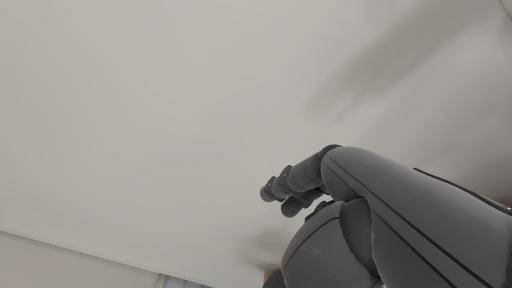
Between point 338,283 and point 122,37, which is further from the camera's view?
point 122,37

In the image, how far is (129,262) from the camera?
1.028 m

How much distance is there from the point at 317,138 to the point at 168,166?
316mm

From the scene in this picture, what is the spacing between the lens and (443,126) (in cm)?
39.0

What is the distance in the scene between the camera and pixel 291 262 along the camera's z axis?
88mm

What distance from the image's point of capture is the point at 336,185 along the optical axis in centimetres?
10.3

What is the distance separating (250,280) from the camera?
1.074 meters

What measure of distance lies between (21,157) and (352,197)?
2.359ft

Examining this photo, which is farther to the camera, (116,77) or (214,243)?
(214,243)

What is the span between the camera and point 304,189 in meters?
0.160

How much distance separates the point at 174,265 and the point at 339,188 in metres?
1.093

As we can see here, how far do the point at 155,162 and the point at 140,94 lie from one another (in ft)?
0.574

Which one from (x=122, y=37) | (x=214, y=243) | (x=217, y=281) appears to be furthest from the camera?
(x=217, y=281)

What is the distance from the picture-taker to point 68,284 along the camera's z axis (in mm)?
912

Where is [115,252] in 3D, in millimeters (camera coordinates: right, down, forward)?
(-546, 421, 951)

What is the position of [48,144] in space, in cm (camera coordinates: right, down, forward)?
(-42.7, 0.1, 50.4)

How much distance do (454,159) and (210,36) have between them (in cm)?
46.5

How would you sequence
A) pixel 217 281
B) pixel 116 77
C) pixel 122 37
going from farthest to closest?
pixel 217 281, pixel 116 77, pixel 122 37

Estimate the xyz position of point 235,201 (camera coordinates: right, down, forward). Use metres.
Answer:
(-0.051, 0.142, 0.606)

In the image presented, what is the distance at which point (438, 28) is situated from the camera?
0.947ft

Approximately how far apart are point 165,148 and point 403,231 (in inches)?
18.65

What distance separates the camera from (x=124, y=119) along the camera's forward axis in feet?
1.429

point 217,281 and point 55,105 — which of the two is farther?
point 217,281
